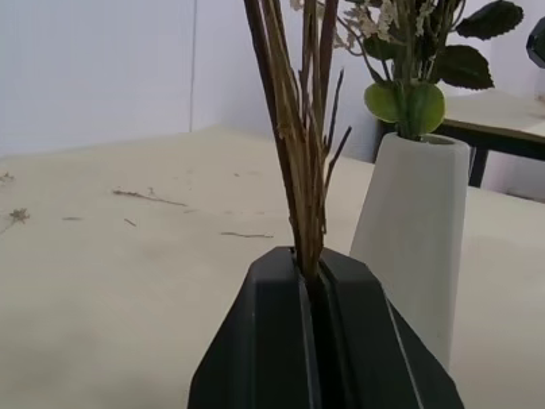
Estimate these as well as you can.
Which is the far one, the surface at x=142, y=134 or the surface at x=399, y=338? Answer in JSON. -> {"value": "surface at x=142, y=134"}
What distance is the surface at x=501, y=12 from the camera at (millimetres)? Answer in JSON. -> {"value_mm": 260}
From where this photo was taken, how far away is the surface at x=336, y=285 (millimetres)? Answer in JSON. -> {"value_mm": 76}
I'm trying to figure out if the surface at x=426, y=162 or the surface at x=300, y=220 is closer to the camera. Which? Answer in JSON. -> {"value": "surface at x=300, y=220"}
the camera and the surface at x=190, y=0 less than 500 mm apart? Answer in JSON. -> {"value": false}
